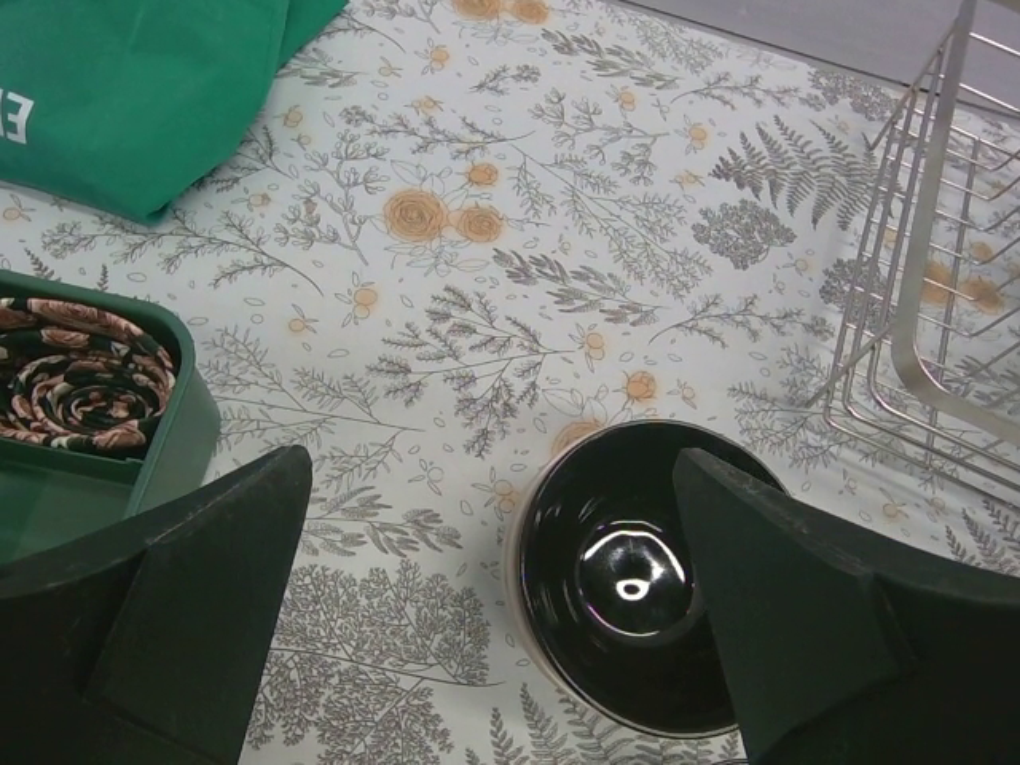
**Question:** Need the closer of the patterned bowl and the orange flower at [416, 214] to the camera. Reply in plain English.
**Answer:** The patterned bowl is nearer.

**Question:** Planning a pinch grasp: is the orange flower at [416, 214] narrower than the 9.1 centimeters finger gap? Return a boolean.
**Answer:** true

